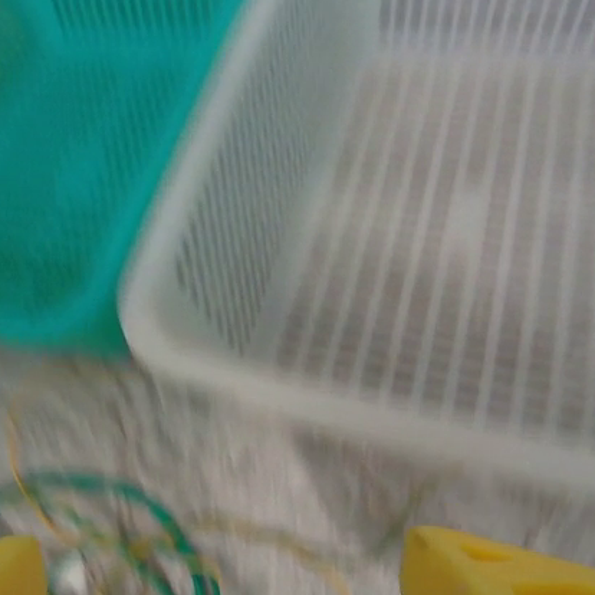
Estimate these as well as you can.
Prompt: Would the test x < width / 2 evaluate to true for the white basket at (407, 247)?
A) yes
B) no
Response: B

Prompt: If this photo were cut into a left photo and a right photo, which one, right or left, would the white basket at (407, 247) mostly fit into?
A) left
B) right
Response: B

